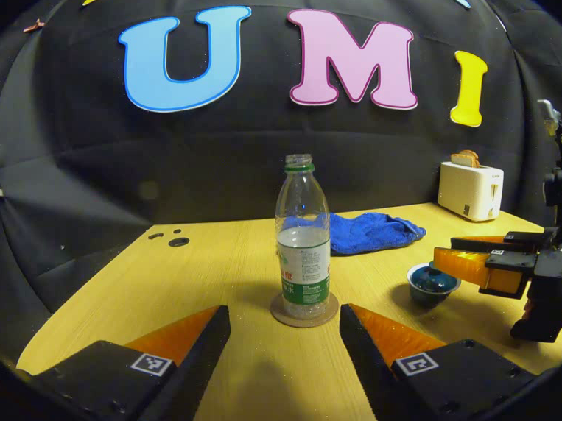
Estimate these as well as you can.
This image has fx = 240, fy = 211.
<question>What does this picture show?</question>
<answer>A gripper with orange-lined fingers faces a bottle on a light wooden table, with a blue cloth, a small dark bowl, a toaster and another gripper nearby, in front of a black backdrop with colorful letters.</answer>
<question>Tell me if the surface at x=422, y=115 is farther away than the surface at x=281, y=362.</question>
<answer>yes</answer>
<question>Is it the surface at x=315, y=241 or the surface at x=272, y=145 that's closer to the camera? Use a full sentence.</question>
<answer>Of the surface at x=315, y=241 and the surface at x=272, y=145, the one in front from the camera's view is the surface at x=315, y=241.</answer>
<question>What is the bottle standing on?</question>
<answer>The bottle is standing on a round coaster on the table.</answer>
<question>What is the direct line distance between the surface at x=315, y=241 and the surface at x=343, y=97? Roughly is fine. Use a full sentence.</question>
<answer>The distance of the surface at x=315, y=241 from the surface at x=343, y=97 is about 0.45 m.</answer>
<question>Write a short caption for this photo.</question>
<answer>Two grippers at a wooden tabletop set with everyday household items.</answer>
